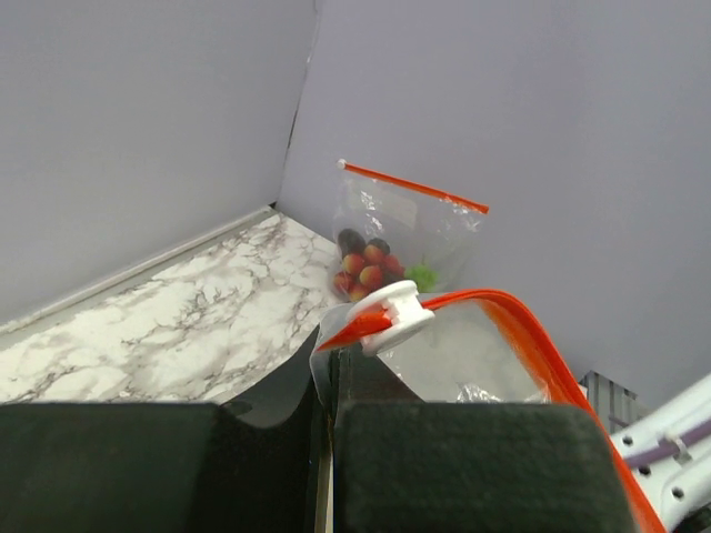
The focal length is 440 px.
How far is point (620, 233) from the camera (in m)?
0.708
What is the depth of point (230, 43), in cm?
63.7
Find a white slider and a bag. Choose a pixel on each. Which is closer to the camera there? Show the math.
White slider: pixel (393, 299), depth ≈ 11.6 cm
Bag: pixel (401, 230), depth ≈ 74.2 cm
Comparison: 11.6 < 74.2
Closer to the camera: white slider
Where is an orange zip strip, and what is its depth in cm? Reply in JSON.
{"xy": [418, 188], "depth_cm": 71.1}
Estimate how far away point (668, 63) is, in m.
0.593
